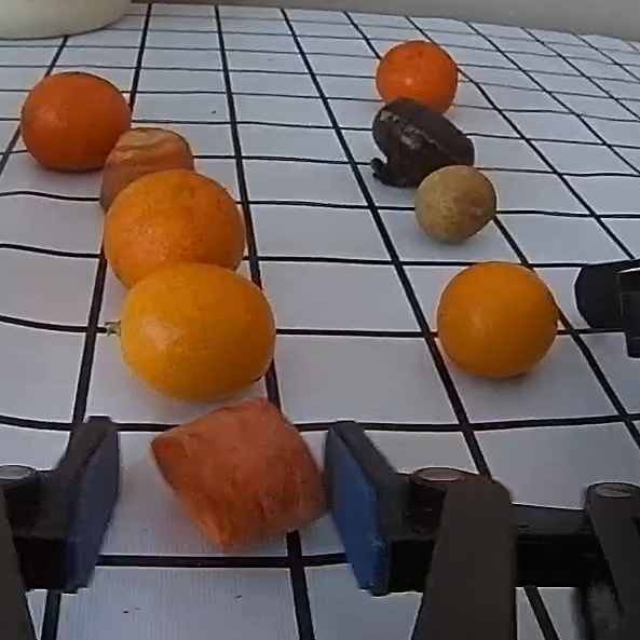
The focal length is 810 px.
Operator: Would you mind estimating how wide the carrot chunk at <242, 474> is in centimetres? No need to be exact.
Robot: 3 cm.
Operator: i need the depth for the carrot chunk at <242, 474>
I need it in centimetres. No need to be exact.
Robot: 14 cm.
